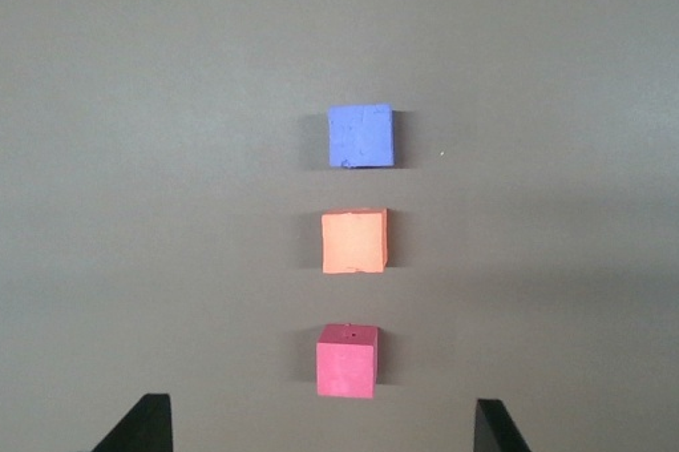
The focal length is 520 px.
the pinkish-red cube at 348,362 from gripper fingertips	383 mm.
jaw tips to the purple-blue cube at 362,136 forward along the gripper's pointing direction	352 mm.
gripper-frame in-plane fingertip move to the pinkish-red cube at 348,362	Right by 2 mm / down by 106 mm.
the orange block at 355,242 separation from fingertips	358 mm.
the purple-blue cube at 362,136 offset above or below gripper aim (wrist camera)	Up by 126 mm.
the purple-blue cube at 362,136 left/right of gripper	Right.
